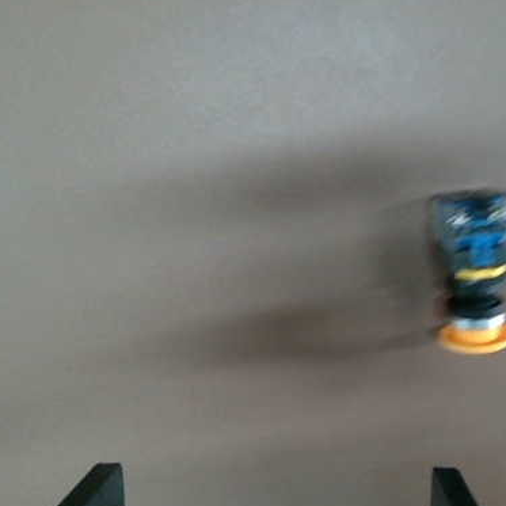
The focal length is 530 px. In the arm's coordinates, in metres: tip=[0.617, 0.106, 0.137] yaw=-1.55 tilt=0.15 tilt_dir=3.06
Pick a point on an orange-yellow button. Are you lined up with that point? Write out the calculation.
Orange-yellow button: pixel (476, 338)
Where the gripper would land: (298, 331)
Offset right in the image ≈ 0.093 m
Offset up in the image ≈ 0.005 m
Image right, in the arm's axes = (cos(yaw), sin(yaw)) = (cos(-1.55), sin(-1.55)) = (0.021, -1.000)
Image up, in the arm's axes = (-sin(yaw), cos(yaw)) = (1.000, 0.021)
Move = offset right · image right + offset up · image up = 0.093 · (0.021, -1.000) + 0.005 · (1.000, 0.021) = (0.007, -0.093) m
New position = tip + move = (0.617, 0.106) + (0.007, -0.093) = (0.624, 0.013) m
Length of the move = √(0.007² + (-0.093)²) = 0.093 m
Lined up (within 0.02 m)? 0.093 ≥ 0.02, so no
